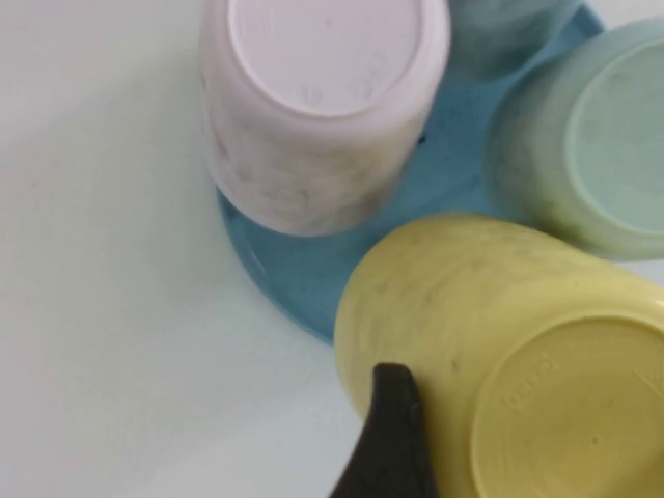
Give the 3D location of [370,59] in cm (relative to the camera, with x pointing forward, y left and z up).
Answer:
(14.8, -1.0, 4.7)

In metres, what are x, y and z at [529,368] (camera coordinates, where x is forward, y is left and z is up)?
(0.101, -0.032, -0.018)

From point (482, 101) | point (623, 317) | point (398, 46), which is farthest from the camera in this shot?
point (482, 101)

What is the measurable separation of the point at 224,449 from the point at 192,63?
19.5cm

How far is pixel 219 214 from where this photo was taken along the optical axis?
1.031 feet

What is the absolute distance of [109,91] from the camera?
1.016 ft

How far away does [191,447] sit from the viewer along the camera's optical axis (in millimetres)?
323

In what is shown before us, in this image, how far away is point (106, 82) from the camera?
0.309m

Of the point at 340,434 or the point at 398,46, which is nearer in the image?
the point at 398,46

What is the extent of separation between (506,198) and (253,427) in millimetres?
186

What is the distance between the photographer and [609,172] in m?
0.174

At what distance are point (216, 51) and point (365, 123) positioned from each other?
0.040 meters

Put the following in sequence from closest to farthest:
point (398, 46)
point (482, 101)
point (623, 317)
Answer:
point (623, 317) → point (398, 46) → point (482, 101)

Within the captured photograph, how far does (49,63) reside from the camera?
30.8cm

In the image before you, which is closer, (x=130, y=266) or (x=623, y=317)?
(x=623, y=317)

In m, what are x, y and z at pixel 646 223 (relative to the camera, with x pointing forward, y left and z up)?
(0.175, -0.088, 0.009)

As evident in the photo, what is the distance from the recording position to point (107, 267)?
316 mm

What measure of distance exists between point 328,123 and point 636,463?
0.095 m

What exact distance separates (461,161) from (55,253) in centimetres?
20.7

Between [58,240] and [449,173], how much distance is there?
7.78 inches

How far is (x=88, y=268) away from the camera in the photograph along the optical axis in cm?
31.6

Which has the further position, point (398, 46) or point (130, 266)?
point (130, 266)

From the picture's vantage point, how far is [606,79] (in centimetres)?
17.2
